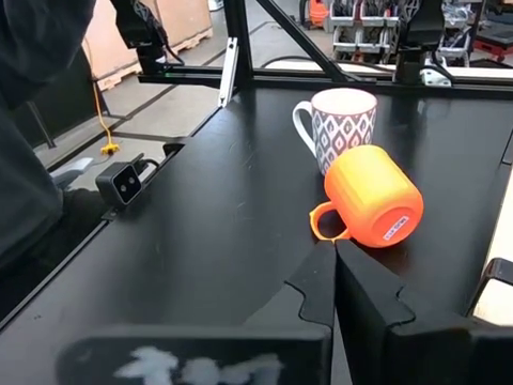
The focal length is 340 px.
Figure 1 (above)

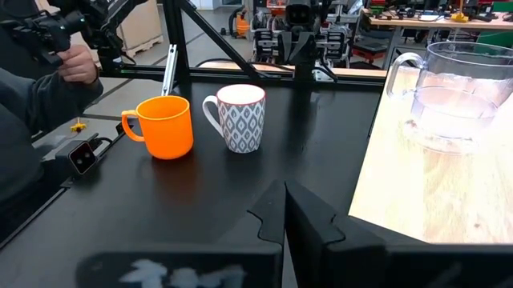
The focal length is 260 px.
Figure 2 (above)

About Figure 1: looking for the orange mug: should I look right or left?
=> right
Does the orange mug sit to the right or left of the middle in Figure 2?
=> left
